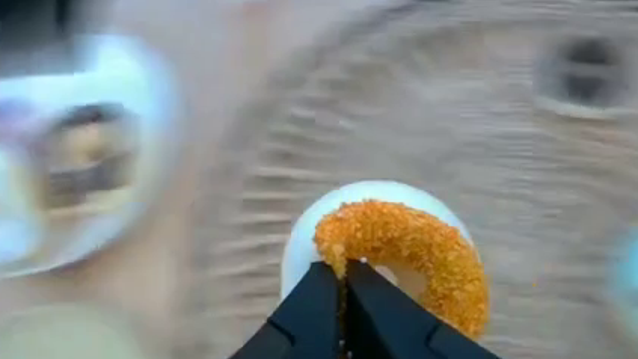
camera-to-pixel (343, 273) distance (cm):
9.8
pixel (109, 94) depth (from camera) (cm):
36.4
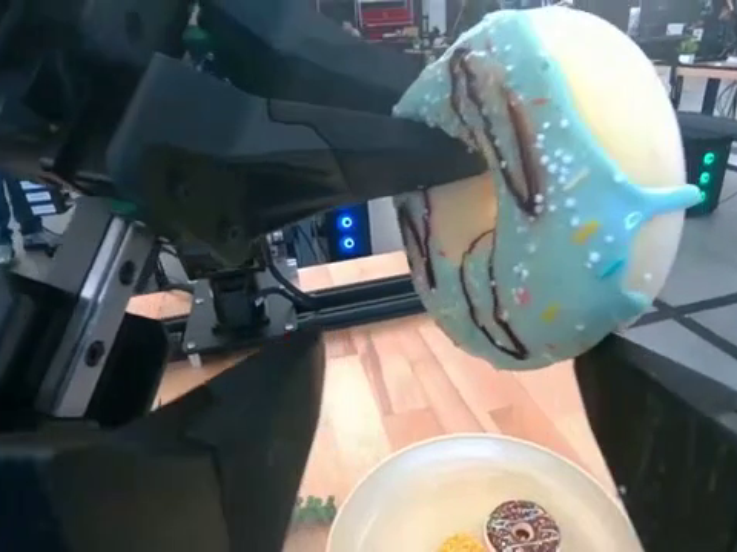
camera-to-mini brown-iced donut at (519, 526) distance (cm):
32.2
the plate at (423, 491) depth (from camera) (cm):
36.9
